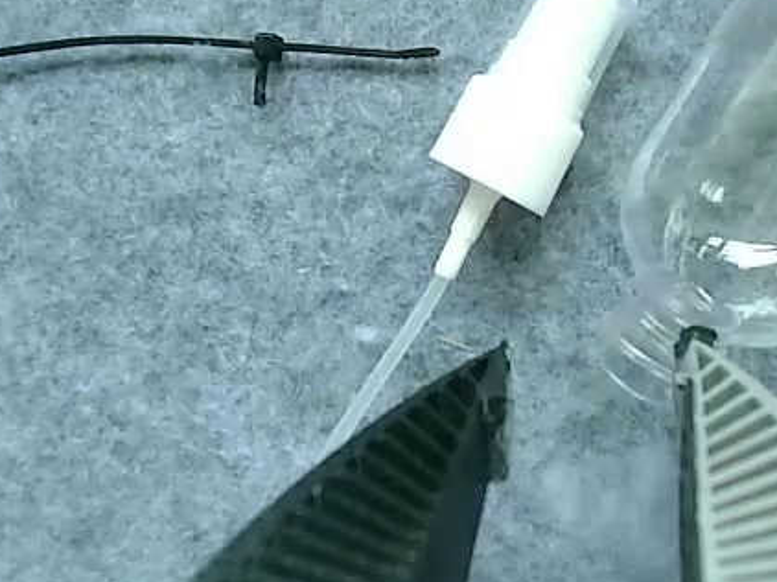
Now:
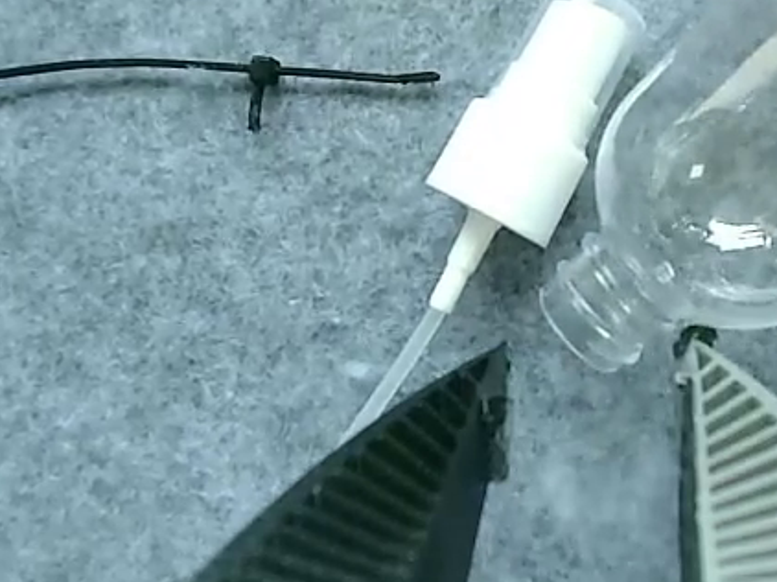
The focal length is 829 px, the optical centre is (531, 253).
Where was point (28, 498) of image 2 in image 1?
[52, 459]
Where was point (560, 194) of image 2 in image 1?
[557, 166]
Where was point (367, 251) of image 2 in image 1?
[372, 221]
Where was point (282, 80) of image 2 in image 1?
[285, 56]
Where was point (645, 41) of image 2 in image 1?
[636, 17]
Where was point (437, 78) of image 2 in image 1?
[436, 53]
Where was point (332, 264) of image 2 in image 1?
[338, 233]
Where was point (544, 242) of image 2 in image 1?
[541, 211]
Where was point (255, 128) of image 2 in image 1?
[260, 103]
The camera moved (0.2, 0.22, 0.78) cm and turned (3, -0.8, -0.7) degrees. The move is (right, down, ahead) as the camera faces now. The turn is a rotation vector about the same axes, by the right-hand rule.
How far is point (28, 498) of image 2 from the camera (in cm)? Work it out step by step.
Same point in image 1: (52, 459)
Lens distortion: small
Without the rotation = (52, 459) rotated by (-3, 0.8, 0.7) degrees = (58, 498)
Parallax in x = 58 − 28 = 30 px
Pixels from centre = 58 − 531 = -473 px
Depth = (focal length × move right − pixels from centre × move ahead) / parallax = (829 × 0.2 − (-473) × 0.78) / 30 = (165.8 − (-368.94)) / 30 = 534.74 / 30 = 17.8 cm
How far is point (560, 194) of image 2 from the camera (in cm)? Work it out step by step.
Same point in image 1: (557, 166)
Lens distortion: small
Without the rotation = (557, 166) rotated by (-3, 0.8, 0.7) degrees = (569, 210)
Parallax in y = 210 − 194 = 16 px
Pixels from centre = 210 − 253 = -43 px
Depth = (focal length × move down − pixels from centre × move ahead) / parallax = (829 × 0.22 − (-43) × 0.78) / 16 = (182.38 − (-33.54)) / 16 = 215.92 / 16 = 13.5 cm
